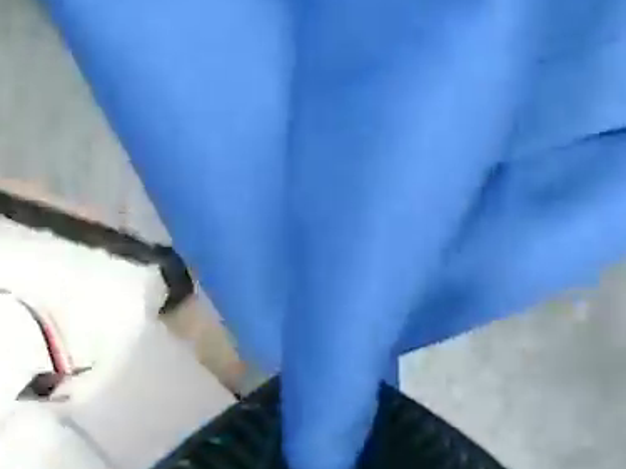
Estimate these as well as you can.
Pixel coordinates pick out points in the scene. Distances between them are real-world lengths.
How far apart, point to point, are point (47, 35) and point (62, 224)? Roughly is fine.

0.05 m.

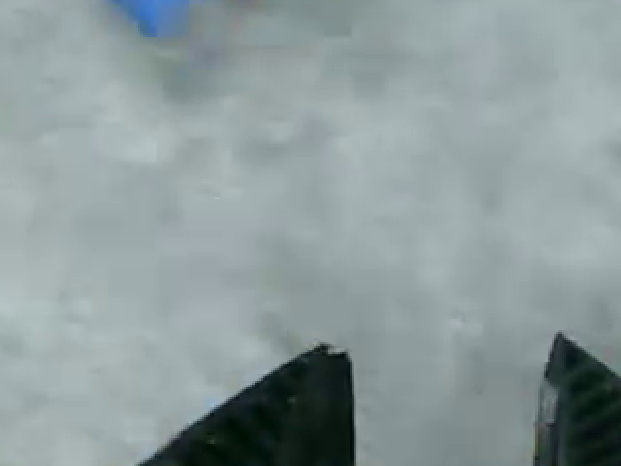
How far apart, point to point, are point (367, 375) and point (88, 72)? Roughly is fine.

0.08 m.

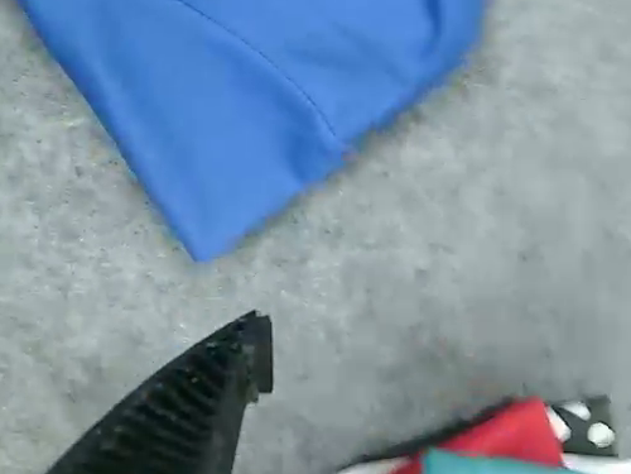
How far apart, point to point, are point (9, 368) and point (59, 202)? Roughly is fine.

0.08 m.

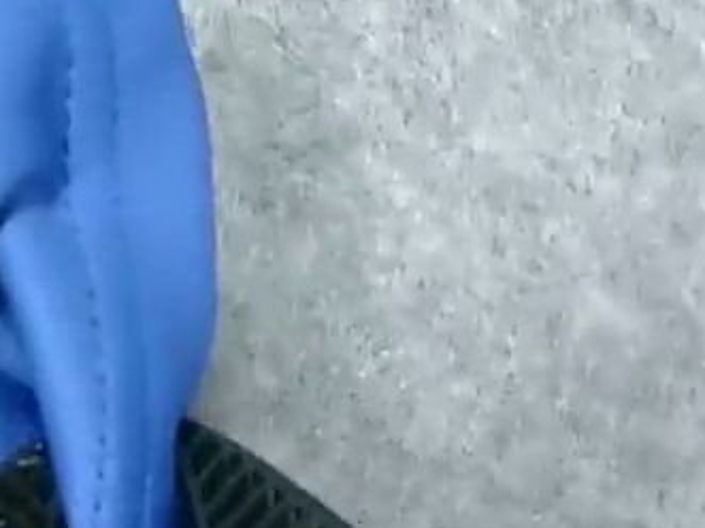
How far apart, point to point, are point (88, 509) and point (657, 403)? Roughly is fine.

0.13 m.

